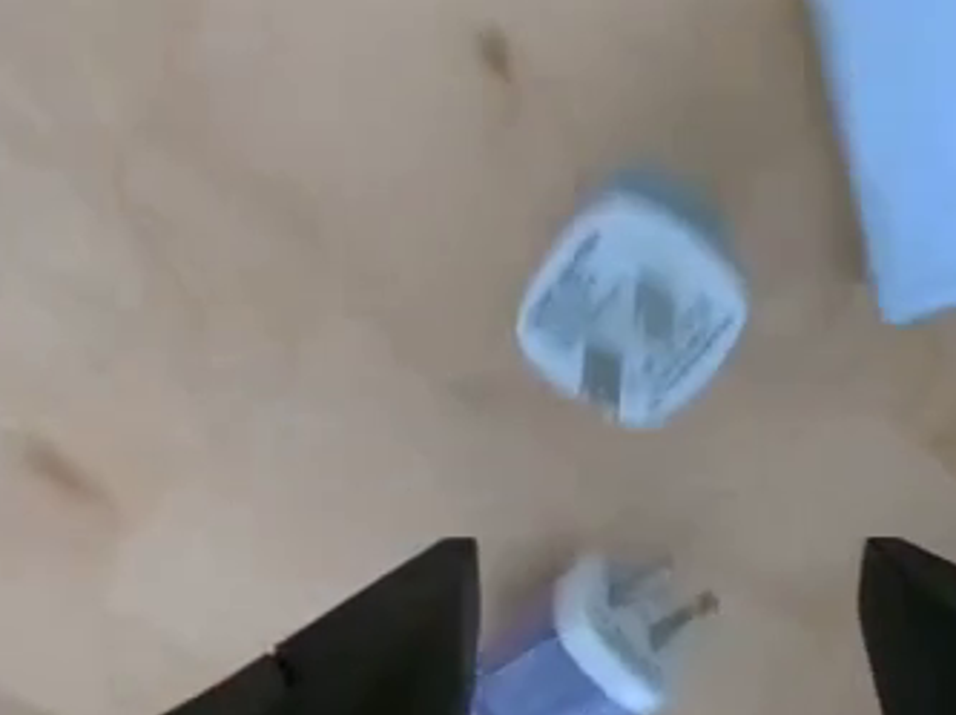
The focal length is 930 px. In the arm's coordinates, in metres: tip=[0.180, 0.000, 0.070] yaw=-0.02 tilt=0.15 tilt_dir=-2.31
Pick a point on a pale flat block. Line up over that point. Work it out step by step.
Pale flat block: at (954, 93)
Spot straight below the gripper: (671, 407)
Error right in the picture ≈ 0.041 m
Error up in the picture ≈ 0.047 m
Picture right, in the arm's axes = (cos(yaw), sin(yaw)) = (cos(-0.02), sin(-0.02)) = (1.000, -0.020)
Picture up, in the arm's axes = (-sin(yaw), cos(yaw)) = (0.020, 1.000)
Move = error right * picture right + error up * picture up = 0.041 * (1.000, -0.020) + 0.047 * (0.020, 1.000) = (0.042, 0.046) m
Target = tip + move = (0.180, 0.000) + (0.042, 0.046) = (0.222, 0.046) m
Distance to move = sqrt(0.042^2 + 0.046^2) = 0.062 m
Lined up to begin with (within 0.02 m)? 0.062 >= 0.02, so no
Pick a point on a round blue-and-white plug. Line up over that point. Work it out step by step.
Round blue-and-white plug: at (633, 311)
Spot straight below the gripper: (671, 407)
Error right in the picture ≈ -0.007 m
Error up in the picture ≈ 0.016 m
Picture right, in the arm's axes = (cos(yaw), sin(yaw)) = (cos(-0.02), sin(-0.02)) = (1.000, -0.020)
Picture up, in the arm's axes = (-sin(yaw), cos(yaw)) = (0.020, 1.000)
Move = error right * picture right + error up * picture up = -0.007 * (1.000, -0.020) + 0.016 * (0.020, 1.000) = (-0.007, 0.016) m
Target = tip + move = (0.180, 0.000) + (-0.007, 0.016) = (0.173, 0.016) m
Distance to move = sqrt((-0.007)^2 + 0.016^2) = 0.017 m
Lined up to begin with (within 0.02 m)? 0.017 < 0.02, so yes
